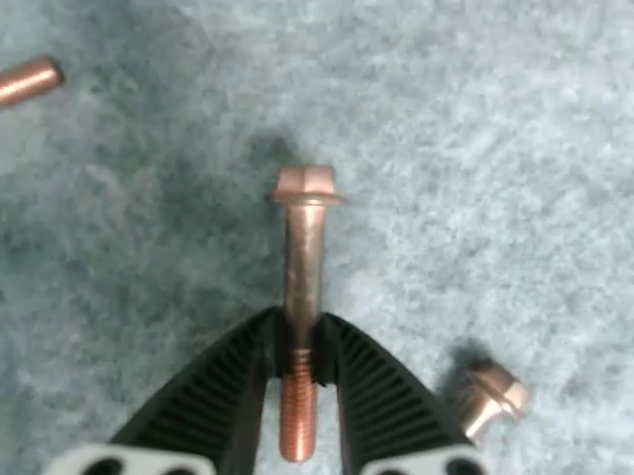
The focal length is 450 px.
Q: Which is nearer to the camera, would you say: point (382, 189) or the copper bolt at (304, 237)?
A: the copper bolt at (304, 237)
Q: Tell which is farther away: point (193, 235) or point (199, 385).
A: point (193, 235)
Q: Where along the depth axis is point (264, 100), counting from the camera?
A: 0.141 m
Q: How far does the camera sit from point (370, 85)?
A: 0.145 m
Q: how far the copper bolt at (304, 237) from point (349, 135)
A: 0.047 m
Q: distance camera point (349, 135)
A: 0.143 m
